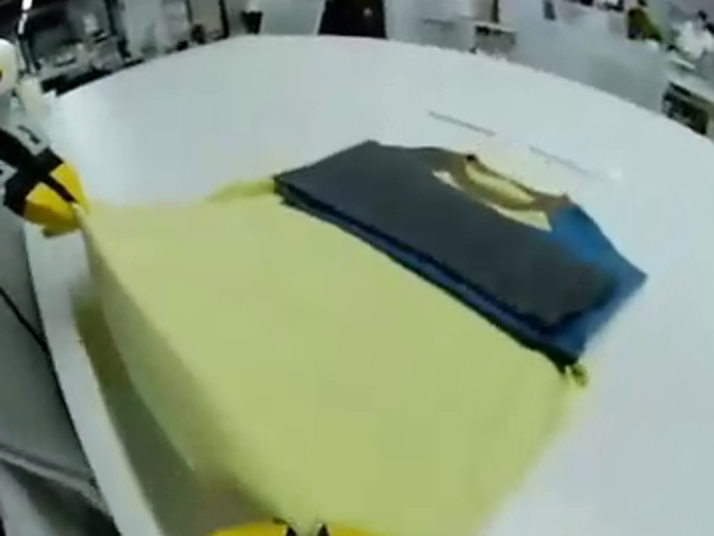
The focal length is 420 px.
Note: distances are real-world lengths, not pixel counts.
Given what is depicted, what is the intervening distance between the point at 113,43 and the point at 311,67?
4.879 m

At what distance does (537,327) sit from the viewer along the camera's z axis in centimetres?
25.5

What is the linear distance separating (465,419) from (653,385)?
13.9 cm

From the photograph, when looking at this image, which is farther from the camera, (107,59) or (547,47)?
(107,59)

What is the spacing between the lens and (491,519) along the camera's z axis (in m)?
0.168

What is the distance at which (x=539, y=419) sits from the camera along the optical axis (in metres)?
0.206

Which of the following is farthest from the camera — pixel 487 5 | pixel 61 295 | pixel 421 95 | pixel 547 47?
pixel 487 5

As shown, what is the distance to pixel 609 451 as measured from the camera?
18.7cm

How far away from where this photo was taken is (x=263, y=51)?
120.4 cm

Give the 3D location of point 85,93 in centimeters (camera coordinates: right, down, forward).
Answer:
(-93.7, -67.4, 121.0)

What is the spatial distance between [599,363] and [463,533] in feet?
0.469

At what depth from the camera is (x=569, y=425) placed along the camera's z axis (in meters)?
0.204

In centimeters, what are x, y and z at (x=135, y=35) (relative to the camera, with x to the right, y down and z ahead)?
(-261.7, -306.9, 424.7)

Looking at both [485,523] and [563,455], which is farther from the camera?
[563,455]

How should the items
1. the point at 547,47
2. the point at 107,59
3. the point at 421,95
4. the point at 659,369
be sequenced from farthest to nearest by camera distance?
1. the point at 107,59
2. the point at 547,47
3. the point at 421,95
4. the point at 659,369

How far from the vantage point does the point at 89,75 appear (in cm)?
391.8

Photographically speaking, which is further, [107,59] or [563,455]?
[107,59]

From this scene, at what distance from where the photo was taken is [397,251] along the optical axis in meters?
0.317

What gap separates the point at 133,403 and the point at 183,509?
8.3cm

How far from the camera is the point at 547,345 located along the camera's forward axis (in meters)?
0.244

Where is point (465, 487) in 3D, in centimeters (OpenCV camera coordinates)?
(5.3, 9.9, 17.4)

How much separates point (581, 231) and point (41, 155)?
17.94 inches

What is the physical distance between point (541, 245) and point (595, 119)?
19.49 inches
